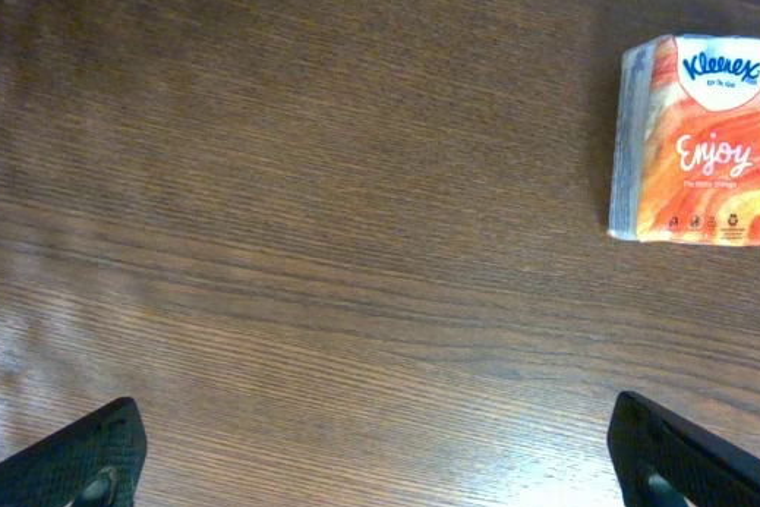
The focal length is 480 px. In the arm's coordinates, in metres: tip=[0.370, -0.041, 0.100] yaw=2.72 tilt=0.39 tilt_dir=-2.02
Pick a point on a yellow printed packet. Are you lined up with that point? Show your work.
Yellow printed packet: at (699, 81)
Where the gripper would land: (374, 313)
Error right in the picture ~ 0.115 m
Error up in the picture ~ 0.091 m
Picture right, in the arm's axes = (cos(yaw), sin(yaw)) = (cos(2.72), sin(2.72)) = (-0.912, 0.409)
Picture up, in the arm's axes = (-sin(yaw), cos(yaw)) = (-0.409, -0.912)
Move = error right * picture right + error up * picture up = 0.115 * (-0.912, 0.409) + 0.091 * (-0.409, -0.912) = (-0.142, -0.036) m
New position = tip + move = (0.370, -0.041) + (-0.142, -0.036) = (0.228, -0.077) m
Distance to move = sqrt((-0.142)**2 + (-0.036)**2) = 0.146 m
Lined up (within 0.02 m)? 0.146 >= 0.02, so no
